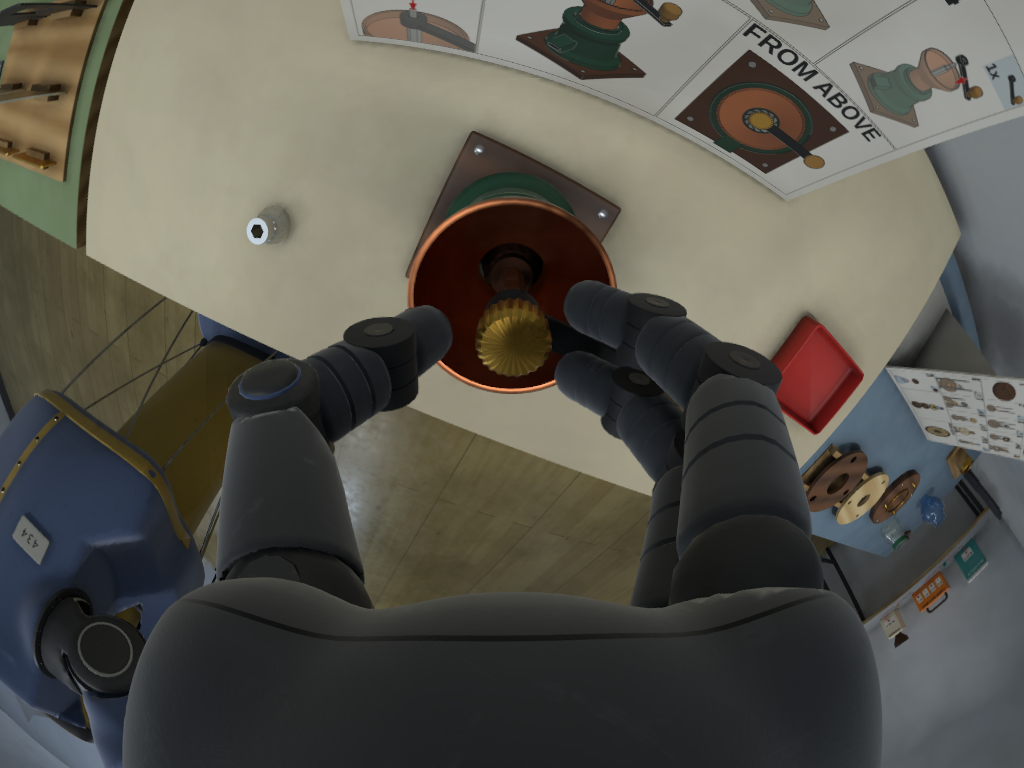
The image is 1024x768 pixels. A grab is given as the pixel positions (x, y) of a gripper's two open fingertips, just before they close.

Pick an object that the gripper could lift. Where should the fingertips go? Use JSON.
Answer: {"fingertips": [[266, 196], [283, 251]]}

